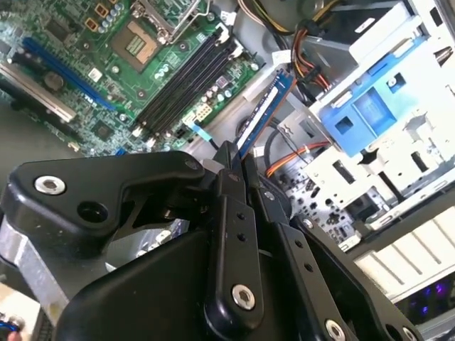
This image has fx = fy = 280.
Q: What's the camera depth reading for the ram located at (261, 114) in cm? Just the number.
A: 14.8
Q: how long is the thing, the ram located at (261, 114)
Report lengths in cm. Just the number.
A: 4.7
